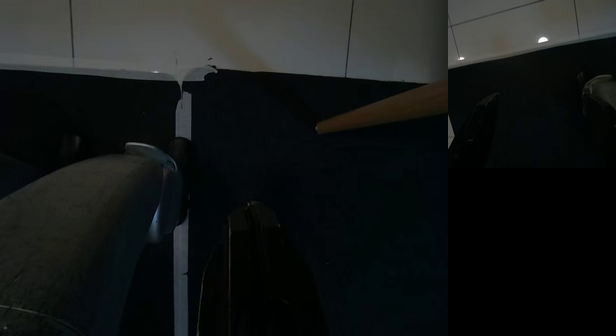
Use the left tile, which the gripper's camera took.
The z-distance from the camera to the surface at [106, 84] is 596 mm.
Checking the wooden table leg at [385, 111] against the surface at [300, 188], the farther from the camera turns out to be the surface at [300, 188].
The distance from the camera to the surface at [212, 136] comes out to 616 mm.
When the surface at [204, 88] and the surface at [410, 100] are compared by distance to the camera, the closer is the surface at [410, 100].
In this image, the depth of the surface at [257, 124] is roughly 614 mm.
